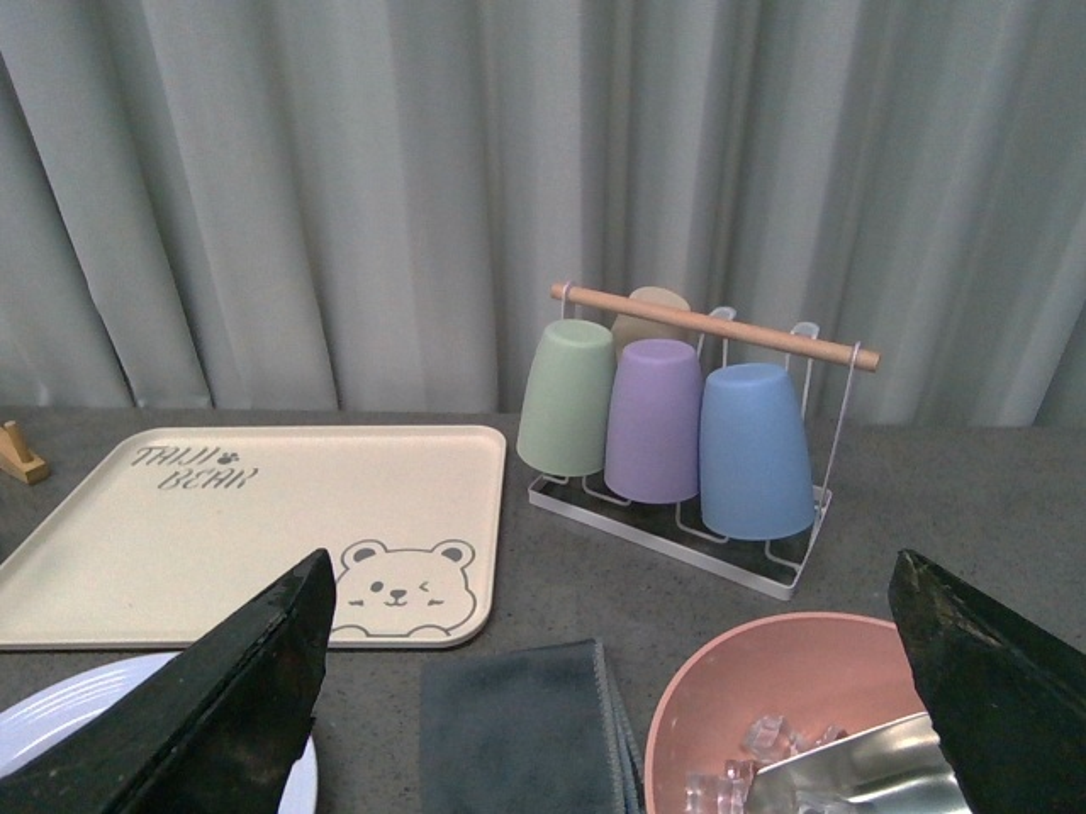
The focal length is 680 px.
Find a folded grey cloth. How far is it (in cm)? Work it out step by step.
Location: (518, 731)
Opposite edges: (419, 726), (630, 726)
Size in pixels = 630 - 419 = 211 px
Physical size ≈ 12.4 cm
Distance = focal length × physical size / size in pixels = 680 × 12.4 / 211 = 40.0 cm
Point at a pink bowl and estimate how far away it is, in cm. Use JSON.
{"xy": [800, 714], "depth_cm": 36.4}
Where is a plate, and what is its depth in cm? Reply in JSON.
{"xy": [72, 709], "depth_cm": 39.2}
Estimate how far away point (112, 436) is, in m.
0.698
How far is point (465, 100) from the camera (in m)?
0.584
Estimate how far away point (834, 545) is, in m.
0.540
